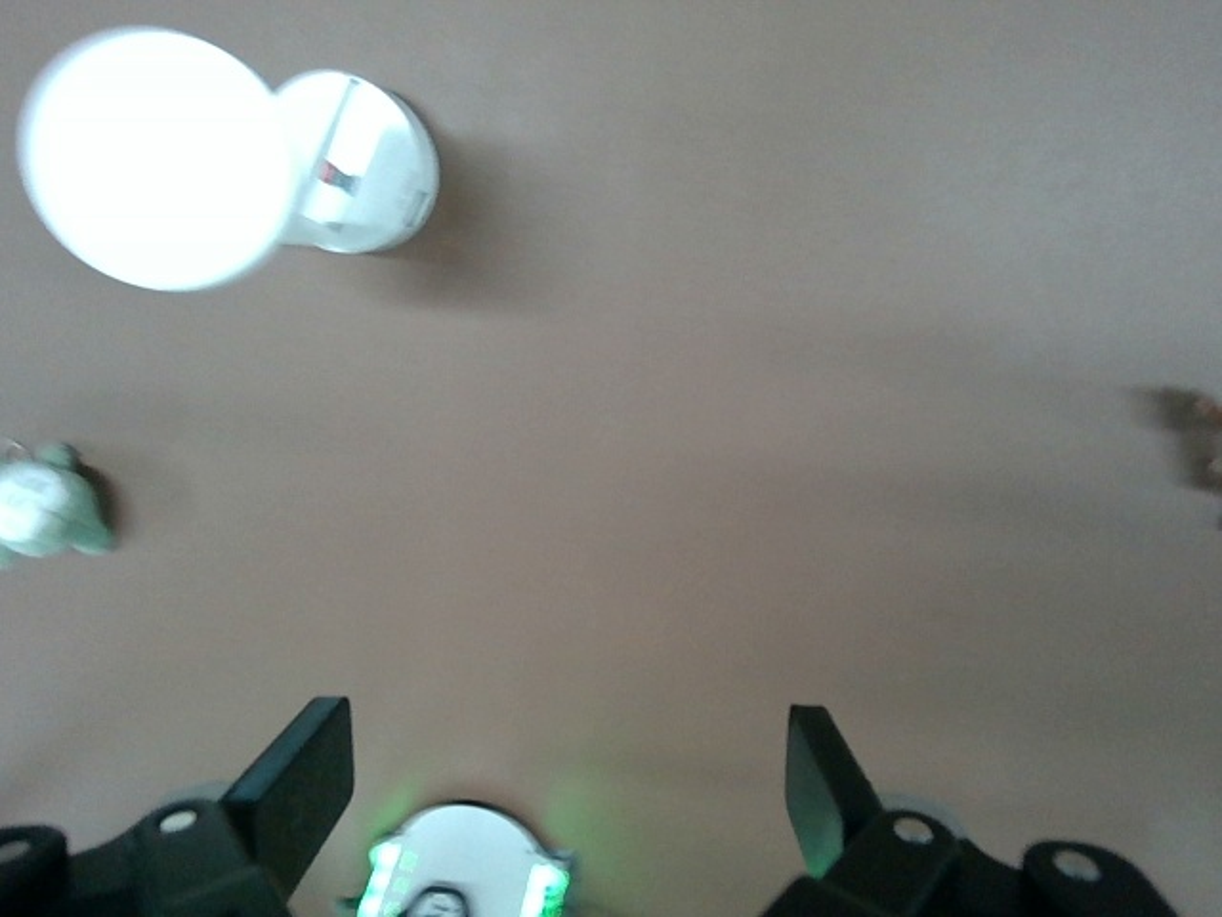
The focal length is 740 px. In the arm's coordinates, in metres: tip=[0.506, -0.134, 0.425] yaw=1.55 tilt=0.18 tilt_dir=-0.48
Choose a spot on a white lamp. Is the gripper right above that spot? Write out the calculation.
White lamp: pixel (172, 170)
Where the gripper would land: (648, 408)
Offset right in the image ~ -0.207 m
Offset up in the image ~ 0.152 m
Image right, in the arm's axes = (cos(yaw), sin(yaw)) = (cos(1.55), sin(1.55)) = (0.021, 1.000)
Image up, in the arm's axes = (-sin(yaw), cos(yaw)) = (-1.000, 0.021)
Move = offset right * image right + offset up * image up = -0.207 * (0.021, 1.000) + 0.152 * (-1.000, 0.021) = (-0.156, -0.204) m
Target = tip + move = (0.506, -0.134) + (-0.156, -0.204) = (0.350, -0.338) m
Distance to move = sqrt((-0.156)**2 + (-0.204)**2) = 0.257 m
Lined up (within 0.02 m)? 0.257 >= 0.02, so no
